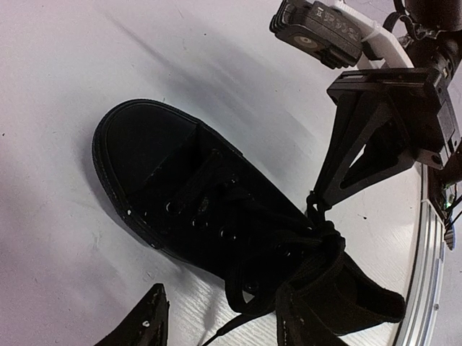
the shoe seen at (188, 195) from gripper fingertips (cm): 6
